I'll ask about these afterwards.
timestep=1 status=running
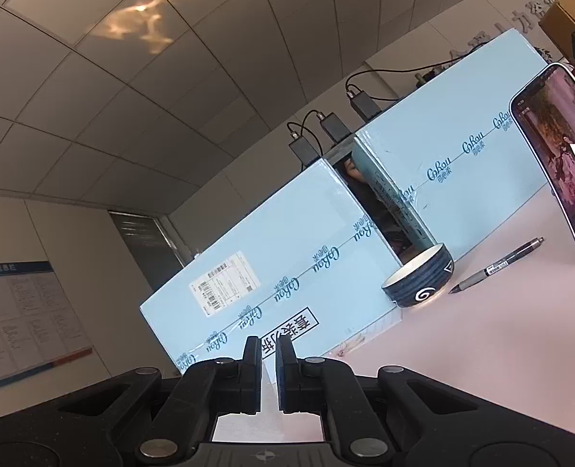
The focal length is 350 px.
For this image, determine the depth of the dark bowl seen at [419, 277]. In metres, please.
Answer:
Approximately 0.45 m.
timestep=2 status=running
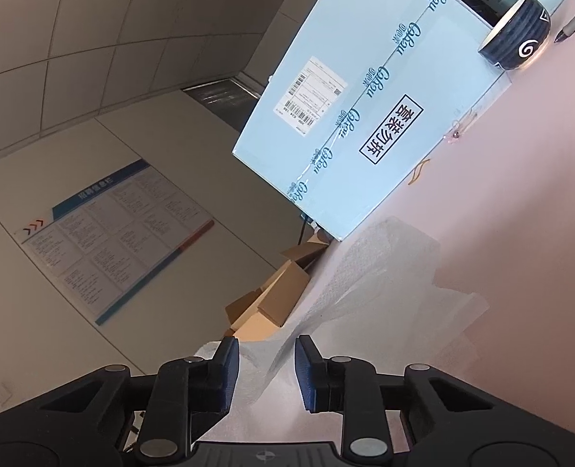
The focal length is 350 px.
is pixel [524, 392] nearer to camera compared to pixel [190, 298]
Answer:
Yes.
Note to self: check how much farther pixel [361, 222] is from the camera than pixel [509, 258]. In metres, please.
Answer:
Approximately 0.49 m.
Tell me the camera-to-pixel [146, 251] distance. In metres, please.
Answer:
Approximately 2.07 m.
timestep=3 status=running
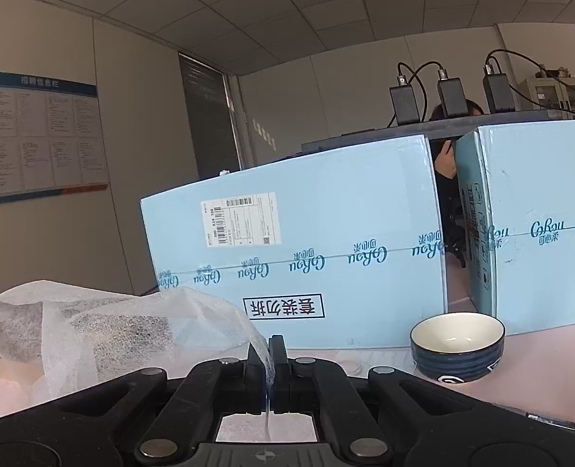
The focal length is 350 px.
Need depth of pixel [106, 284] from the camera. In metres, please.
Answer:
Approximately 2.10 m.
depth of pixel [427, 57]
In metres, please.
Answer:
Approximately 3.66 m.
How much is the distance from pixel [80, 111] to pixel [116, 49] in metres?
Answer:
Approximately 0.76 m.
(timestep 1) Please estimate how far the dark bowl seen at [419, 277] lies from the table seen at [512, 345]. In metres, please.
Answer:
Approximately 0.24 m.
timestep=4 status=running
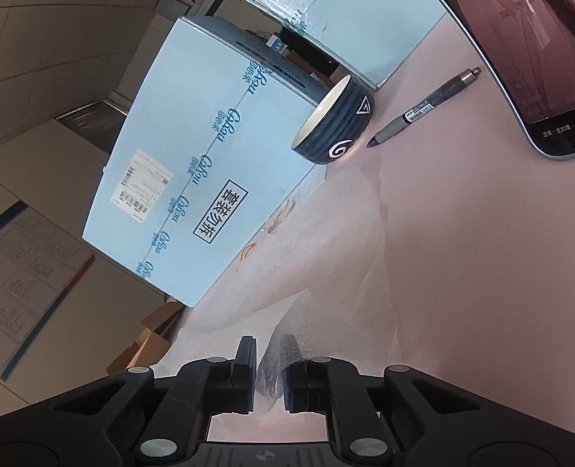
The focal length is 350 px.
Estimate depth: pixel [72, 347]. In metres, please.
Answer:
Approximately 1.72 m.
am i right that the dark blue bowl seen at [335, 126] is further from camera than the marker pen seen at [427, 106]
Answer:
Yes.
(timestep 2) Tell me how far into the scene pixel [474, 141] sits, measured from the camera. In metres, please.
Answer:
Approximately 0.34 m.
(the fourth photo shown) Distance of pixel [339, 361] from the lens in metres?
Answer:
Approximately 0.10 m.
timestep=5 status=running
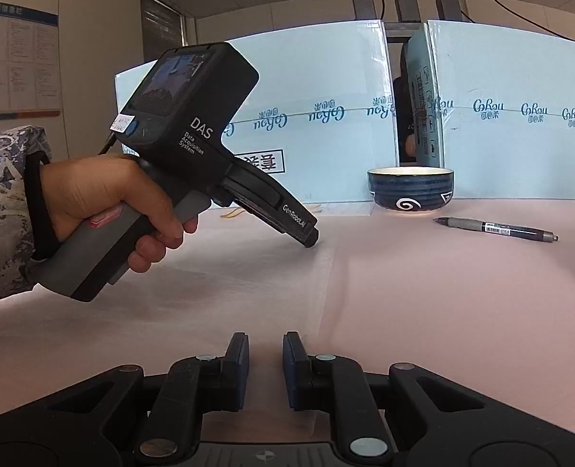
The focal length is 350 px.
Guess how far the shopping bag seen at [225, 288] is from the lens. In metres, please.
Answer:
Approximately 0.23 m.
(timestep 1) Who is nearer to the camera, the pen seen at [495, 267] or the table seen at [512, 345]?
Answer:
The table.
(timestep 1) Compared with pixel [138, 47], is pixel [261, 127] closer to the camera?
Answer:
No.
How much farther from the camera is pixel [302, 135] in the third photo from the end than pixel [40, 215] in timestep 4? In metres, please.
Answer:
2.14 m.
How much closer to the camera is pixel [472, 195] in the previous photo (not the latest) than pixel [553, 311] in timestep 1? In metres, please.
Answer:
0.04 m.
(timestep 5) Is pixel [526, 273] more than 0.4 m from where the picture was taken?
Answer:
No.
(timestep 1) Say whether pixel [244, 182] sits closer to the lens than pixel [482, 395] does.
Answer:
No.
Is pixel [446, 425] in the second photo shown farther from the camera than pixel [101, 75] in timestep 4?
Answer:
No.
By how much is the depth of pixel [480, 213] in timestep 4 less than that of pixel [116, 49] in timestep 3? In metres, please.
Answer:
2.21 m.
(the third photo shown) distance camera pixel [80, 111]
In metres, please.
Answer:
Approximately 2.00 m.
